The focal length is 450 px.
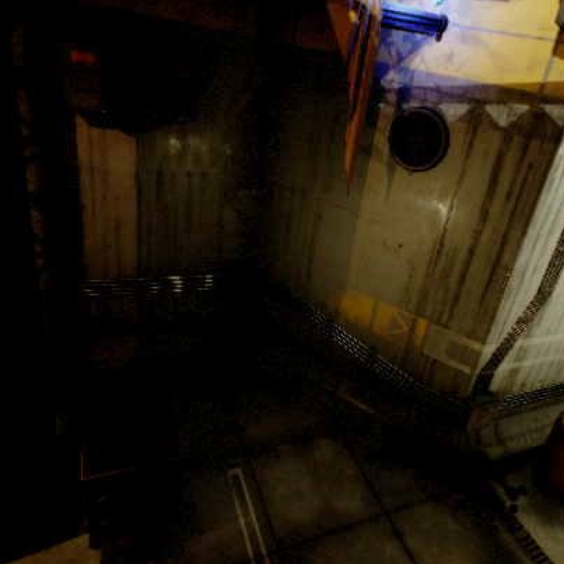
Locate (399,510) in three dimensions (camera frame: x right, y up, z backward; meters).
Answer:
(1.62, -3.09, -6.01)

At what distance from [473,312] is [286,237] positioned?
10.7ft

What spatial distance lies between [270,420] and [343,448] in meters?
1.23

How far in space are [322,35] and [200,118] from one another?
2124mm

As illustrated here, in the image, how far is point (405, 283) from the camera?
649 centimetres

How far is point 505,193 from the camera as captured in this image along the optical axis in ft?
17.2

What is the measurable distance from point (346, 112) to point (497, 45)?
7.01ft

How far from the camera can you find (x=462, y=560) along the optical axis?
5440 mm

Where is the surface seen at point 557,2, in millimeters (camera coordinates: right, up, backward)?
(2957, 3013, -4332)

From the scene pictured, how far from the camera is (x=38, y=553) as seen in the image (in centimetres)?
534

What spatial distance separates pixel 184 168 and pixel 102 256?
73.1 inches

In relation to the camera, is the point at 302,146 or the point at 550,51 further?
the point at 302,146

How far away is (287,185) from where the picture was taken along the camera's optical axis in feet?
23.7

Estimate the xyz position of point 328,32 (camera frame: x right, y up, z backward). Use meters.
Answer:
(0.65, 3.43, -6.01)

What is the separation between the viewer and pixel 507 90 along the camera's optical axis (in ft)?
16.0

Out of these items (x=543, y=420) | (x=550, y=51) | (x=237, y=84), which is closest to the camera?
(x=550, y=51)

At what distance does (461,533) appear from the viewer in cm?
575

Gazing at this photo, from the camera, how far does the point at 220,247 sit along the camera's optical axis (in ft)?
25.9

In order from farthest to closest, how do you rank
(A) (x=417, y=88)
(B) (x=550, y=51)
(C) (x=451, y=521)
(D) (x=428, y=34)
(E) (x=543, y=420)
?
(E) (x=543, y=420), (C) (x=451, y=521), (A) (x=417, y=88), (D) (x=428, y=34), (B) (x=550, y=51)

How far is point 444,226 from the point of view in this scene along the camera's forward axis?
231 inches

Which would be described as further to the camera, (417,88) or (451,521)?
(451,521)

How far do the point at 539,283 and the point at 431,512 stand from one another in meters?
3.49

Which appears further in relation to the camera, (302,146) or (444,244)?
(302,146)
